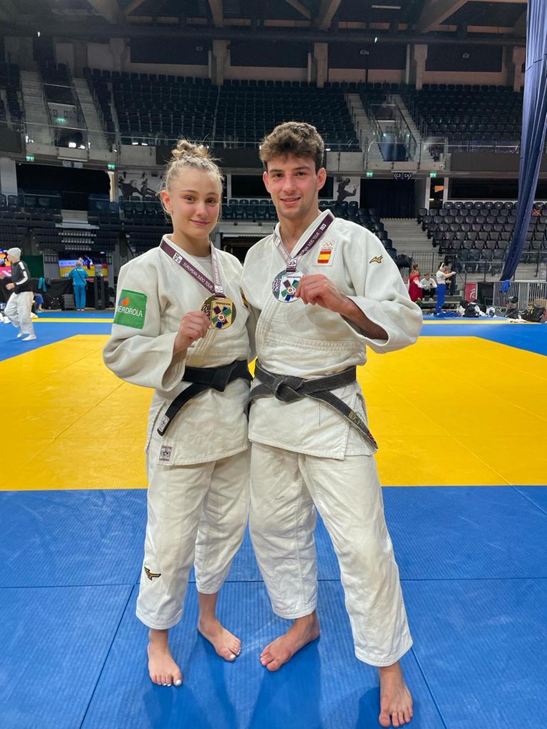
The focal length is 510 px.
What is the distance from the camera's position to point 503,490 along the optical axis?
10.2 ft

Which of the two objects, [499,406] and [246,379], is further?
[499,406]

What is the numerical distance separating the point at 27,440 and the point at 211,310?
2.96 m

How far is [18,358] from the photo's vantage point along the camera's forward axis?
285 inches

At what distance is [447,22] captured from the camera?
2239 cm

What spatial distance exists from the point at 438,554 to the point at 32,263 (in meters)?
18.2

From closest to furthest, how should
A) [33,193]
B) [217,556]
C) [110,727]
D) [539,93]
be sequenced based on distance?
1. [110,727]
2. [217,556]
3. [539,93]
4. [33,193]

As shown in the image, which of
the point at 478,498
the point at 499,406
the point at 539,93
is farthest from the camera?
the point at 539,93

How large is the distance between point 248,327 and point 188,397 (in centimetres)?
36

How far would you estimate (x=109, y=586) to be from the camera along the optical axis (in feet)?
7.26

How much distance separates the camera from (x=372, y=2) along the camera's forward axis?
68.1ft

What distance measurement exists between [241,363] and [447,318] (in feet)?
42.7

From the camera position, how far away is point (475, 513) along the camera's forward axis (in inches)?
112

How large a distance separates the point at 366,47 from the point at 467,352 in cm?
2072

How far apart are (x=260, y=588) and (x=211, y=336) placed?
124 centimetres

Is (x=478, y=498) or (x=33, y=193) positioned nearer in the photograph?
(x=478, y=498)

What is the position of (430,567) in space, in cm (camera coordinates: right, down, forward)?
(73, 95, 236)

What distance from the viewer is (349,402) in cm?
167

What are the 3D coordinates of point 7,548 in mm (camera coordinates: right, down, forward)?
(-1295, 899, 2471)

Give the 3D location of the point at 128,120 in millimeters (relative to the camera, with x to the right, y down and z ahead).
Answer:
(-5906, -9962, 20672)

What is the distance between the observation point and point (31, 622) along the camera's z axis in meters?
1.98

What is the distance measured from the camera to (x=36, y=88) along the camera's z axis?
20.4 m
